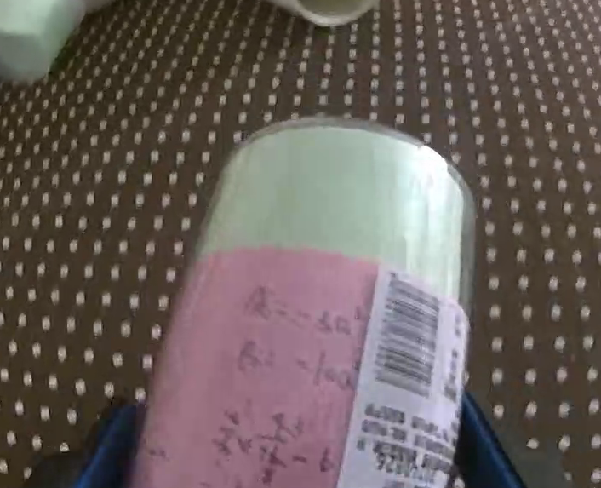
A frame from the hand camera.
**From the viewpoint of this shot, is point (416, 248) under 2 inches away? Reply YES or NO.**
NO

**I want to know how far point (386, 358) is from the camera. In inches, please. No need to be exact. Spell it out.**
Three inches

**closest to cam between point (281, 229) and point (556, 91)?**
Point (281, 229)

**Is it more than 4.5 inches from the camera to point (130, 205)? Reply YES or NO.**
YES

**I want to know how far point (197, 173) is from the camera. In inches, please. No need to be exact. Spell it out.**
Nine inches

**Is distance camera to point (109, 332) smaller than 4 inches? Reply YES or NO.**
NO

**Point (130, 205) and point (416, 248): distance (inches)? No need to be exact. Spell it out.**
Six inches

